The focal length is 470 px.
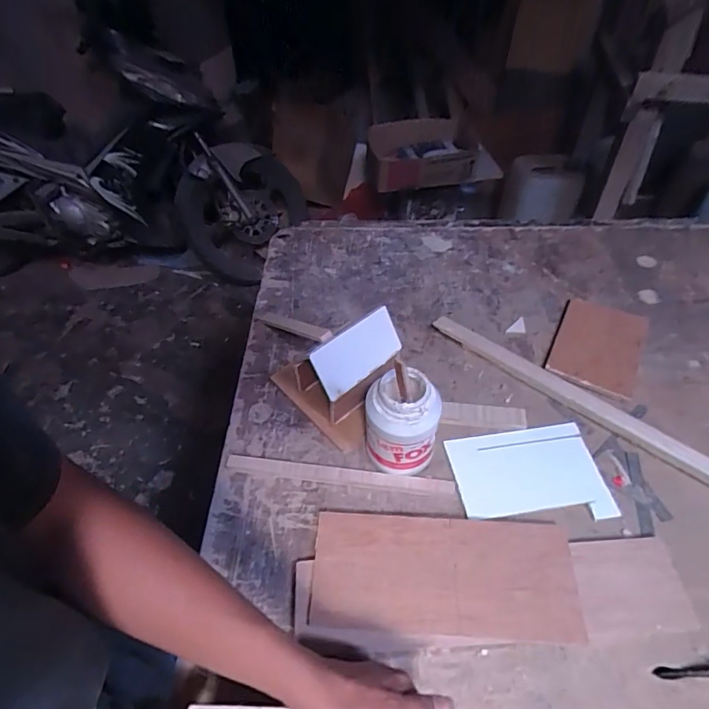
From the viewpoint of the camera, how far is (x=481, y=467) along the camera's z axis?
2.229ft

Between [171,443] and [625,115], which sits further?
[171,443]

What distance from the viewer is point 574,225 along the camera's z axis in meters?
1.055

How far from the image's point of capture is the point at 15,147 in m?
2.101

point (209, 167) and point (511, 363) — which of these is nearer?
point (511, 363)

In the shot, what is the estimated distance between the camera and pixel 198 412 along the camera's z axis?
1.734 metres

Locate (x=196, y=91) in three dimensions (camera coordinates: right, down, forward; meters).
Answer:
(-0.690, -1.151, 2.050)

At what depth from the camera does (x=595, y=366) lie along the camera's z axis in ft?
2.506

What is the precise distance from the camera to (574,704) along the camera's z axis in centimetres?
50.3

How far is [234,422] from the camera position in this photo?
0.753 m

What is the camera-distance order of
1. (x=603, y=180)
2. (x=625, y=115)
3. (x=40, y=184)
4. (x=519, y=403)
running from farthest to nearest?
1. (x=40, y=184)
2. (x=603, y=180)
3. (x=625, y=115)
4. (x=519, y=403)

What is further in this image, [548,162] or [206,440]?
[548,162]

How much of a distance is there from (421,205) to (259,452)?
170.5cm

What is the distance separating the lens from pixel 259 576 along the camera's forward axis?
1.968 ft

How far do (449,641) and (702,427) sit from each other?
504 mm

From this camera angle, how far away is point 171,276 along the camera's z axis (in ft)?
8.050

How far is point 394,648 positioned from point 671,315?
0.749 m

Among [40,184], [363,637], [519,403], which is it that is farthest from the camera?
[40,184]

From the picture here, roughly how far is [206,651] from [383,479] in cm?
33.9

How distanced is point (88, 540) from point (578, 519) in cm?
57.1

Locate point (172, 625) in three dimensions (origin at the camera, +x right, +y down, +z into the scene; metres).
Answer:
(-0.135, 0.201, 0.349)

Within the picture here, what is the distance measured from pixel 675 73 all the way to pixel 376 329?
1.345 m

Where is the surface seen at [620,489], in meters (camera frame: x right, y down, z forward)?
(0.372, 0.189, 0.656)
